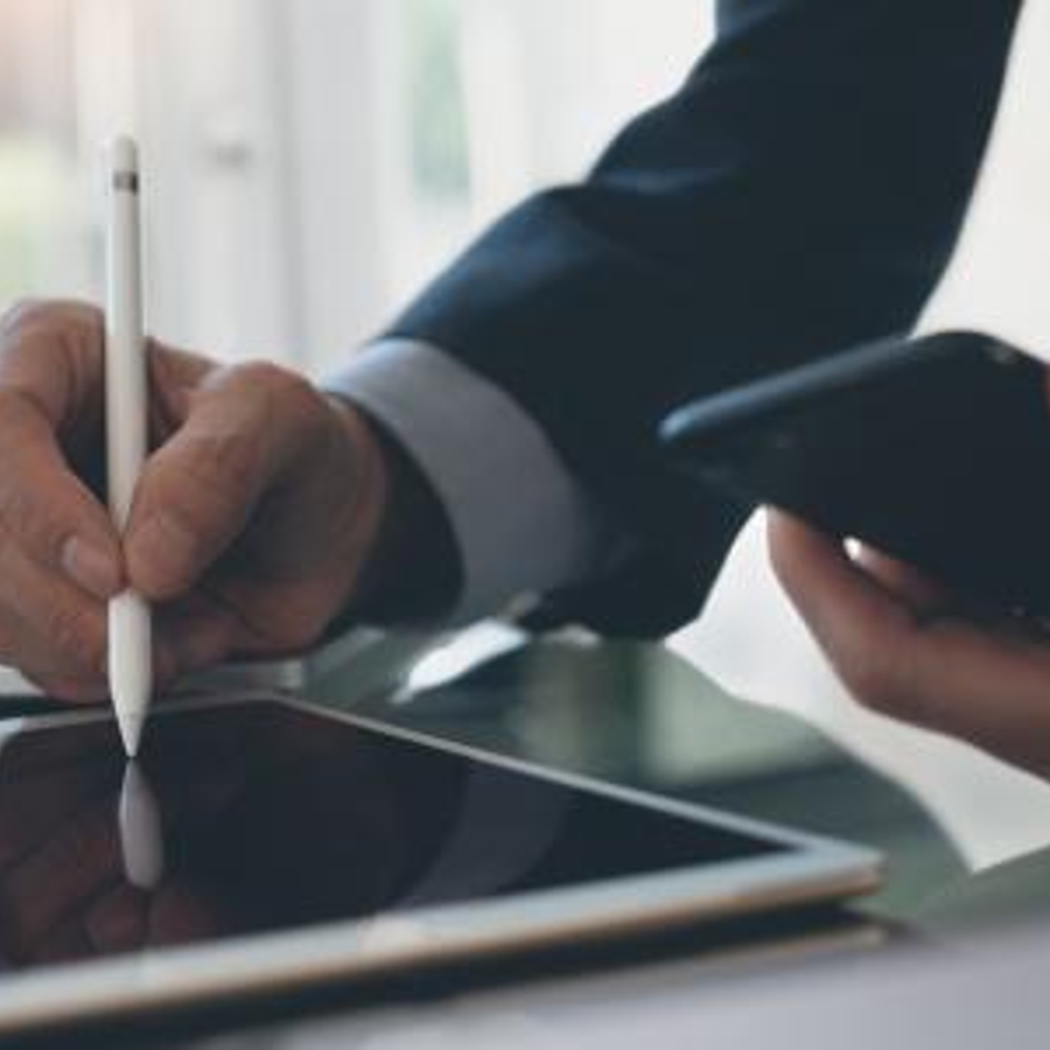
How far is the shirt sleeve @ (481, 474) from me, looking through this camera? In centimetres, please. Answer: I'd estimate 105.5 cm.
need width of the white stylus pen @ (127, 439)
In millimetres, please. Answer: Just about 10 mm.
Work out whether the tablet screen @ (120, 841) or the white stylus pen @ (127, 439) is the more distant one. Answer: The white stylus pen is further.
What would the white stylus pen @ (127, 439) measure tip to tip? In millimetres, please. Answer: It measures roughly 181 mm.
